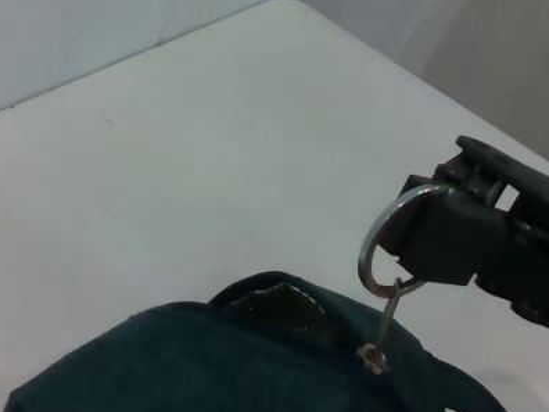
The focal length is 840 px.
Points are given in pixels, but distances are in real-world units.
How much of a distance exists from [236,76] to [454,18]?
0.948 meters

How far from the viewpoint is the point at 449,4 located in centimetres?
145.5

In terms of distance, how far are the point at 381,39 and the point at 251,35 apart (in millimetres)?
542

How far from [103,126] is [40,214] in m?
0.101

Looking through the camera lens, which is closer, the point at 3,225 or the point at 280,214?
the point at 3,225

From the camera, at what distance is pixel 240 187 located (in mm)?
583

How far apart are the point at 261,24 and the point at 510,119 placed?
0.933 metres

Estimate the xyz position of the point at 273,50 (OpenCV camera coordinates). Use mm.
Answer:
(-1, -136, 737)

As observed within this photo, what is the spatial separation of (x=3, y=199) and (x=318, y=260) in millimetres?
207

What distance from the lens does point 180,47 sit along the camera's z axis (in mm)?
681

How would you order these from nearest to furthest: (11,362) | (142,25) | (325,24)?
1. (11,362)
2. (142,25)
3. (325,24)

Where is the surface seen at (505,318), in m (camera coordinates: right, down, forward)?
(0.157, 0.077, 0.599)

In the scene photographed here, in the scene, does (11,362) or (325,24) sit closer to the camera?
(11,362)

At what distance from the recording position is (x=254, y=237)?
21.77 inches

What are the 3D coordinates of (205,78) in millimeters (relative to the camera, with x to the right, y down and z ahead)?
(-54, -101, 663)

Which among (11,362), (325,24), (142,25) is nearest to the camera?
(11,362)

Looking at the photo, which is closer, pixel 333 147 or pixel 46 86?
pixel 46 86

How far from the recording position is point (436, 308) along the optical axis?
0.578 meters

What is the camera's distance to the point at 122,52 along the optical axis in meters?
0.625

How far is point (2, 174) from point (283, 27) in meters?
0.356

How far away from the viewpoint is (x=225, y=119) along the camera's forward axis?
63.4 cm

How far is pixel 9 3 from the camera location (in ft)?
1.543

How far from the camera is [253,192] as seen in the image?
1.920 ft
